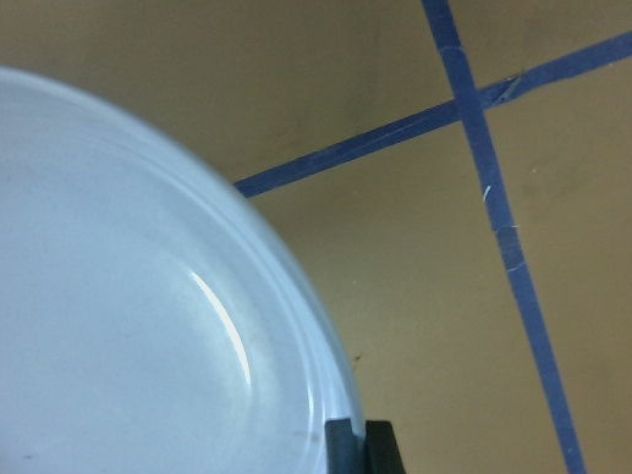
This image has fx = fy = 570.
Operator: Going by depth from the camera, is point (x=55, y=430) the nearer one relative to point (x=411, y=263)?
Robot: Yes.
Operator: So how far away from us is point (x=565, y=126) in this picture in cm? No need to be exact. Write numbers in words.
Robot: Twenty-five centimetres.
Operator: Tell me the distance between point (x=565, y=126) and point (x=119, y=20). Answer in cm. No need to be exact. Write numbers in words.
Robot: Twenty centimetres.
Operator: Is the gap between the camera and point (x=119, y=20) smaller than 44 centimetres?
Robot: Yes.
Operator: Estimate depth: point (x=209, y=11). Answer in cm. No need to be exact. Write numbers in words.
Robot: Twenty-five centimetres.
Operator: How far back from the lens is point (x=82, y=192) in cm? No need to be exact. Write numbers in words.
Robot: Eighteen centimetres.
